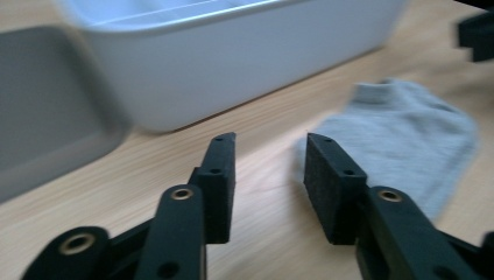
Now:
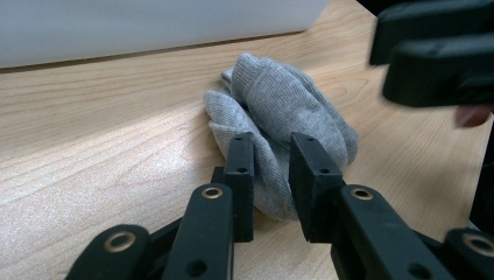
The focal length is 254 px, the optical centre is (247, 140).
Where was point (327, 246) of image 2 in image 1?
hidden
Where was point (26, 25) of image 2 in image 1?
[196, 98]
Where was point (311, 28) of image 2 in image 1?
[390, 42]
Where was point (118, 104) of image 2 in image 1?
[247, 137]
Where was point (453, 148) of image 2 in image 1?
out of view
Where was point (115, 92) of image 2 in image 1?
[243, 130]
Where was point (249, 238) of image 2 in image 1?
on the gripper
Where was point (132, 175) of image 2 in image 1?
[266, 184]
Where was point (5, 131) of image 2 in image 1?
[191, 162]
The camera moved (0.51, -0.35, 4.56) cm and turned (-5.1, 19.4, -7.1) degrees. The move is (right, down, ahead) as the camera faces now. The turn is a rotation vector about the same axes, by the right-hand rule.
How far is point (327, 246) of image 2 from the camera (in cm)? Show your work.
In image 1: hidden, so can't triangulate
Depth by eye ≈ 11.7 cm
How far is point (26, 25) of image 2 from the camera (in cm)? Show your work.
In image 1: (196, 98)
Lens distortion: small
With the camera's turn undone = (196, 98) rotated by (5.1, -19.4, 7.1) degrees = (102, 54)
Shift in x = 102 - 26 = 76 px
Pixels from centre = 102 - 247 = -145 px
Depth = (focal length · move right - pixels from centre · move ahead) / shift = (254 · 0.51 - (-145) · 4.56) / 76 = (129.54 - (-661.2)) / 76 = 790.74 / 76 = 10.4 cm
